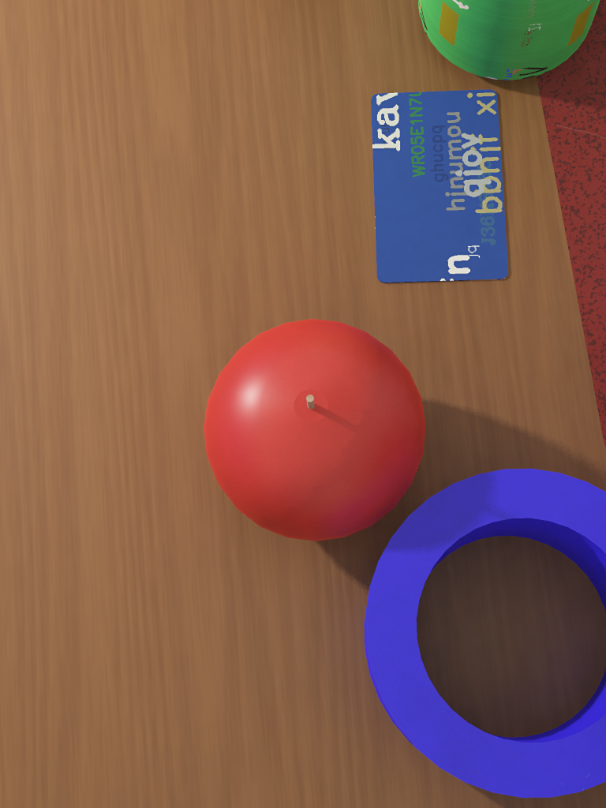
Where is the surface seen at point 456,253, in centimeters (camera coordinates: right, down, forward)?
(6.4, -6.2, 48.7)

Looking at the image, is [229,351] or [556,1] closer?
[556,1]

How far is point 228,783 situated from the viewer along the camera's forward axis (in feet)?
1.450

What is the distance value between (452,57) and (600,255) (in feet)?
0.344

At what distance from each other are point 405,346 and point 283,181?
3.49 inches

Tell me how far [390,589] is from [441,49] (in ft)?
0.771

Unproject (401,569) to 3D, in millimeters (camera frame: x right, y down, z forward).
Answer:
(34, 58, 410)

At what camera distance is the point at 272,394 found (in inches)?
15.80

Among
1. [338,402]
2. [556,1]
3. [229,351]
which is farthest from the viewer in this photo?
[229,351]

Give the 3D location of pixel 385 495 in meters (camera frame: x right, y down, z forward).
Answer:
(0.029, 0.032, 0.411)

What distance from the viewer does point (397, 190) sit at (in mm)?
495

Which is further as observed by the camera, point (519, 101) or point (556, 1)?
point (519, 101)

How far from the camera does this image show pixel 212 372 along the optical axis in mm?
480

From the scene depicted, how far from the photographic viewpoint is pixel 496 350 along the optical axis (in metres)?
0.477

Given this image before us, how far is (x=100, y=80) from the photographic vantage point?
514mm

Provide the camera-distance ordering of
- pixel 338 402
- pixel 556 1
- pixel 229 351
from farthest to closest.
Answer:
pixel 229 351
pixel 556 1
pixel 338 402

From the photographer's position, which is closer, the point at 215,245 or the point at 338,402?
the point at 338,402

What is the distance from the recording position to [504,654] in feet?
1.472

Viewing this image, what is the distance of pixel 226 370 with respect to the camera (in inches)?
16.62

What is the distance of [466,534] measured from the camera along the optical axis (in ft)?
1.360

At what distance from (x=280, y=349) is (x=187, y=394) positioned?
0.265 feet

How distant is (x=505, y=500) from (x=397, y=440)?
0.148ft

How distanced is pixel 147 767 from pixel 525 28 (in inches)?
12.59
